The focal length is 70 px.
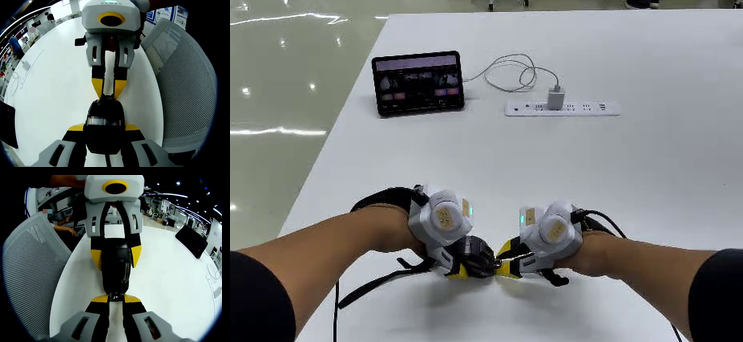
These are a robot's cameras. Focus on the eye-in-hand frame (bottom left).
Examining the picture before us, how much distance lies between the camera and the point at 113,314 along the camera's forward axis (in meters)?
0.106

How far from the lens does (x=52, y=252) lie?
6.52 inches

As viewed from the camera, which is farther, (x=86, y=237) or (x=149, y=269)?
(x=86, y=237)

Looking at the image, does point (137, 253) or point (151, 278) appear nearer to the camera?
point (137, 253)

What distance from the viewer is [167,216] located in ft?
9.716

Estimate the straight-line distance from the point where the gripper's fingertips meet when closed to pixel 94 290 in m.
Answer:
0.045

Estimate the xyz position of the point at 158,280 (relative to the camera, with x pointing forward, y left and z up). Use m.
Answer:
(0.152, -0.109, -0.048)

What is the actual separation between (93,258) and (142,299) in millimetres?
123

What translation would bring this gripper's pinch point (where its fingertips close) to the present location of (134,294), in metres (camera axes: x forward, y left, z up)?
(0.008, -0.038, -0.006)

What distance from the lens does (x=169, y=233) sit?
1.277ft

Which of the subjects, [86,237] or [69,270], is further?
[86,237]

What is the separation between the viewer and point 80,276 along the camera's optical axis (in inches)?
6.45

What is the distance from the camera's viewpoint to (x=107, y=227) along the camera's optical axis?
1.301ft

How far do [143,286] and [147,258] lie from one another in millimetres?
94

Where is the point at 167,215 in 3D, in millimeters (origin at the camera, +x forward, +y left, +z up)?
(2966, -3290, 2746)

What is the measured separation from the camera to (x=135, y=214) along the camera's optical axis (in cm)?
10.2

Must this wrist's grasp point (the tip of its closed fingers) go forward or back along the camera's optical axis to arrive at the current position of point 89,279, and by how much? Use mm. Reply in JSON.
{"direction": "forward", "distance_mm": 33}

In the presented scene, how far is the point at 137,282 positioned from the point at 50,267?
0.236 metres

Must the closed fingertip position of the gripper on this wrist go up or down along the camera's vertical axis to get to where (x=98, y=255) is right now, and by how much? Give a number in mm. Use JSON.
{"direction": "up", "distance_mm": 70}

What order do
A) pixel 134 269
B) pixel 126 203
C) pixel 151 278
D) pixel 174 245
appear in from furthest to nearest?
pixel 174 245, pixel 134 269, pixel 151 278, pixel 126 203

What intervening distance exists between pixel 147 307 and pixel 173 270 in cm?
14.7

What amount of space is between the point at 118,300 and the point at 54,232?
260mm

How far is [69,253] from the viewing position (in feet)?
0.748

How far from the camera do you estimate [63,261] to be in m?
0.207

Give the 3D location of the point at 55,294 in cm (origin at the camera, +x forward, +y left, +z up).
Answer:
(12.3, 14.2, -8.2)

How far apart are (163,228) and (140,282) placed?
3.733m

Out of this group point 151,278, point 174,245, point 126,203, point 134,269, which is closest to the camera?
point 126,203
